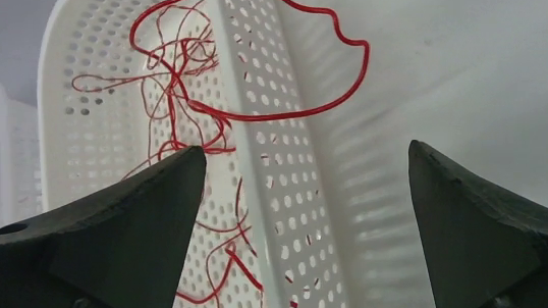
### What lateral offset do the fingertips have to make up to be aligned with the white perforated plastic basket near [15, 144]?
The off-center distance of the white perforated plastic basket near [15, 144] from the gripper centerline is 25.6 cm to the left.

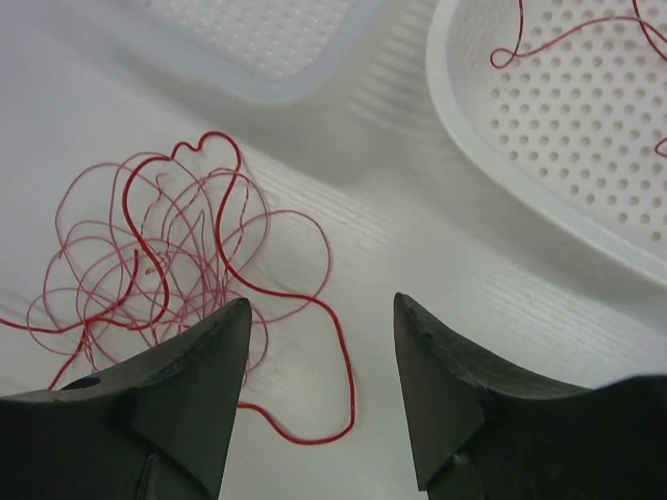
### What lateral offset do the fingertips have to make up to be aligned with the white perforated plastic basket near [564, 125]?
The off-center distance of the white perforated plastic basket near [564, 125] from the gripper centerline is 15.2 cm to the right.

